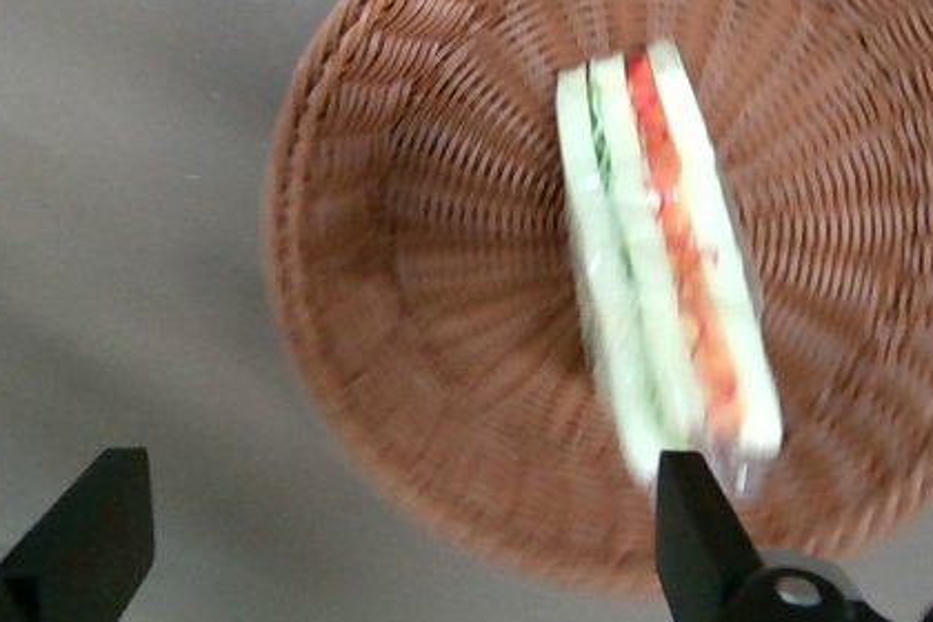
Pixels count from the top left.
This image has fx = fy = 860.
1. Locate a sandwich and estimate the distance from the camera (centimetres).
[656, 276], 28cm
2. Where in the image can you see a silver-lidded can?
I don't see any silver-lidded can in this image.
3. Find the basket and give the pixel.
[423, 307]
